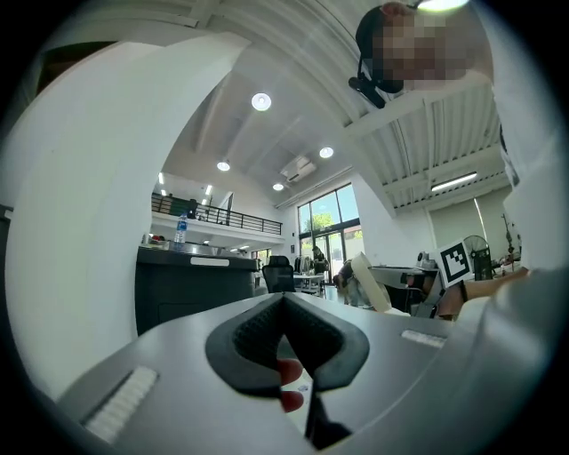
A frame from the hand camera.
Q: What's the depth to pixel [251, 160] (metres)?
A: Looks like 5.682 metres.
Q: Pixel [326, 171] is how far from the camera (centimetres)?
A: The camera is 563.5 centimetres from pixel [326, 171].
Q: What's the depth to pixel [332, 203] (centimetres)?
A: About 608.9 centimetres.
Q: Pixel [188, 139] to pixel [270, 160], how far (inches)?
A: They're about 146.5 inches apart.
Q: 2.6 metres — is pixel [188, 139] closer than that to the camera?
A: no
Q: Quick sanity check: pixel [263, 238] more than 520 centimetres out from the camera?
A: yes
